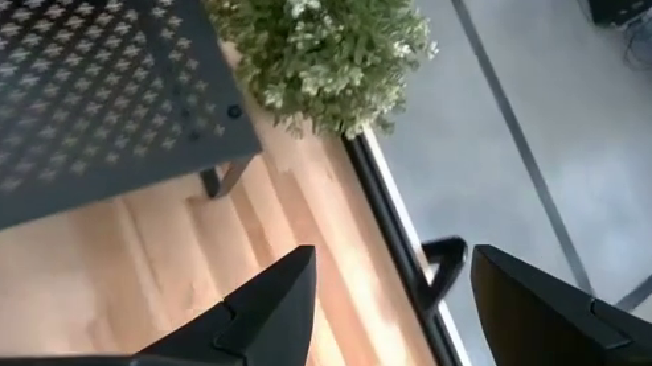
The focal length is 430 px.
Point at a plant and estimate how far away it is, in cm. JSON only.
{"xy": [312, 8], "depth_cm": 29.4}
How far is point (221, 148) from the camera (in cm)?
27.6
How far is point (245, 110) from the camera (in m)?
0.288
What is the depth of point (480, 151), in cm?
173.1
